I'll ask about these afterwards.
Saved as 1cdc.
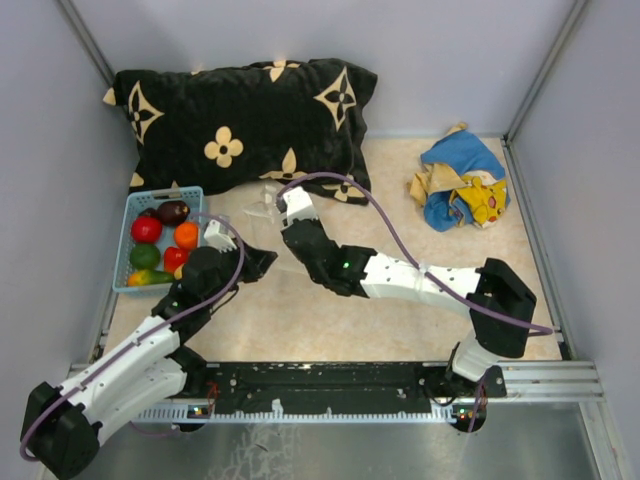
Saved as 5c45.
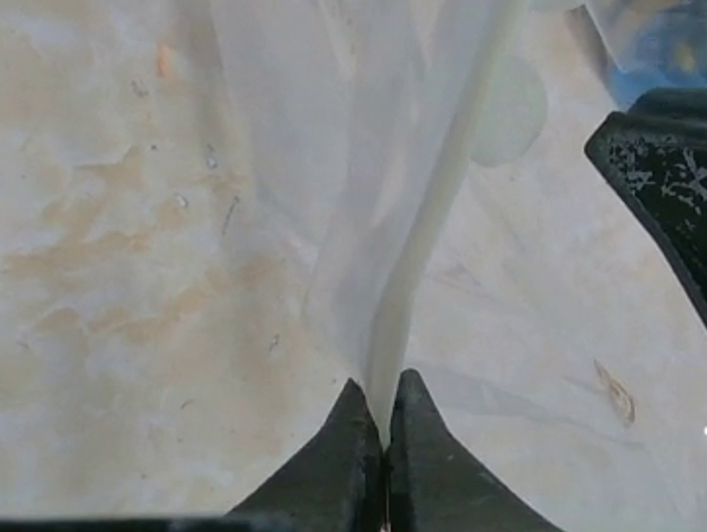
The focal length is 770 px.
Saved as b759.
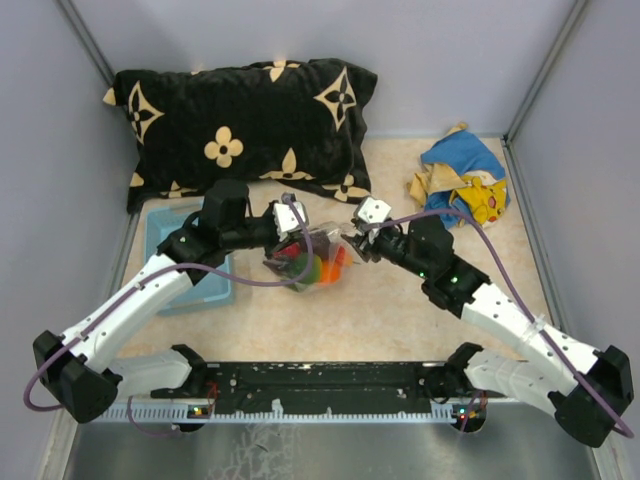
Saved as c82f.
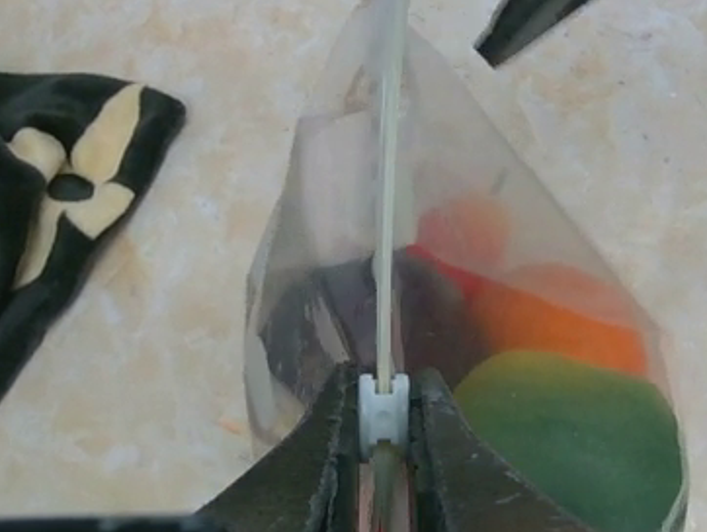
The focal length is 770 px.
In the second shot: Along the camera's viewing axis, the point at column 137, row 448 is 27.2 centimeters out.
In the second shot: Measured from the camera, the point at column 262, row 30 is 35.7 centimeters away.
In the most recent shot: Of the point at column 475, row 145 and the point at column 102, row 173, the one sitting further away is the point at column 102, row 173.
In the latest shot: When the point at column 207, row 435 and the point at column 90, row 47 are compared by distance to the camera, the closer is the point at column 207, row 435.
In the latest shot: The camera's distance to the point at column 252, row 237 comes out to 44.4 centimeters.
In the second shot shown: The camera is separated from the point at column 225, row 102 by 33.4 centimeters.
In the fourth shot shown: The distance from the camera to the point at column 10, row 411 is 45.8 centimeters.
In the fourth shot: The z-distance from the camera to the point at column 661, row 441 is 21.1 centimeters.
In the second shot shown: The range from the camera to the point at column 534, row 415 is 41.3 centimeters.
